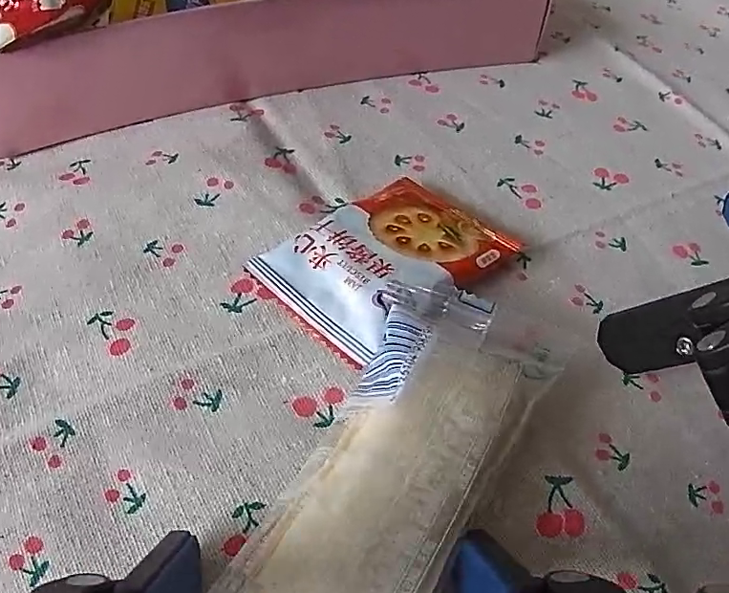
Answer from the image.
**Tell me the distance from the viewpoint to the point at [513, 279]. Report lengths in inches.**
8.8 in or so.

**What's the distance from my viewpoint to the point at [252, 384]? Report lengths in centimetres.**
Looks like 18.7 cm.

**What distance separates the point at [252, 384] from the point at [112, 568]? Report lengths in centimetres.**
Roughly 6.2 cm in a straight line.

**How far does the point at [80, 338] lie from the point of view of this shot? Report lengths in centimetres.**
Approximately 19.4 cm.

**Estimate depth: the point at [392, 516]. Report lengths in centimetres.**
14.4 cm, roughly.

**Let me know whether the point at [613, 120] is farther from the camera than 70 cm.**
Nope

